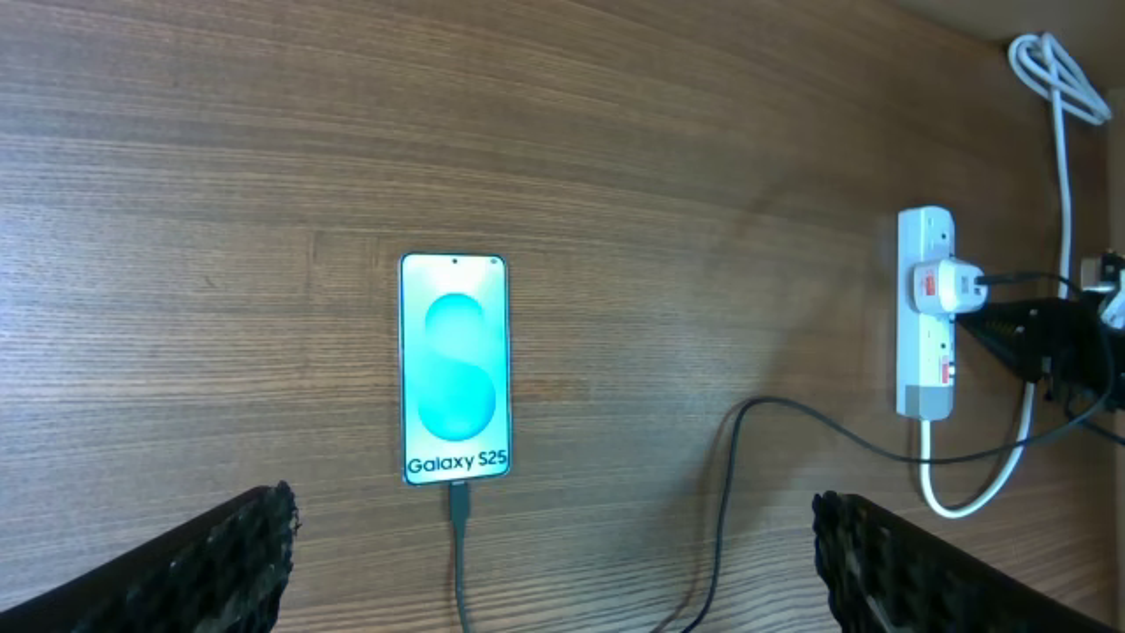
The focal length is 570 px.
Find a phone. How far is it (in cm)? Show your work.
Pixel: (454, 363)
Edges: (452, 256), (457, 479)
Apparent size = √((457 - 452)² + (479 - 256)²) = 223 px
Real size ≈ 14.3 cm
Depth = focal length × real size / apparent size = 570 × 14.3 / 223 = 36.6 cm
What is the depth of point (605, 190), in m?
0.43
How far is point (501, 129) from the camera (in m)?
0.39
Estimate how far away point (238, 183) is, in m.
0.33
